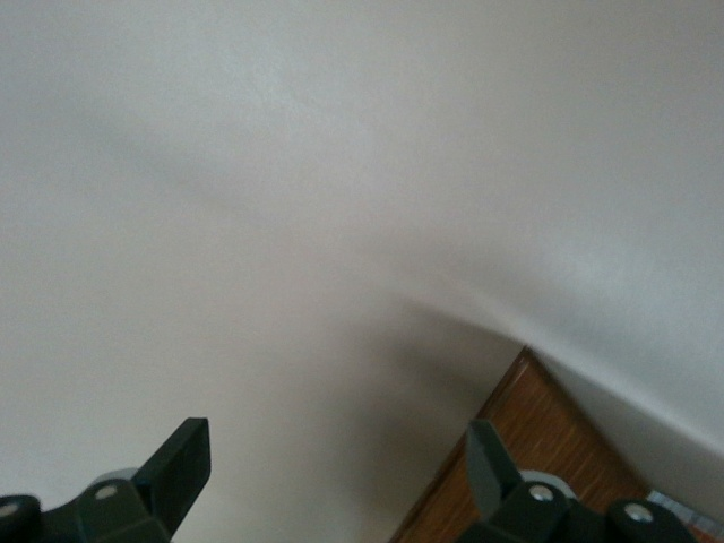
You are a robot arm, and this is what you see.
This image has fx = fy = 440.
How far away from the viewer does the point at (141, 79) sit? 15.7 inches
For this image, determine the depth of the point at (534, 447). 13.1 inches
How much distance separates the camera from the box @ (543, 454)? 12.5 inches
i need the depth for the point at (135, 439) 18.6 inches
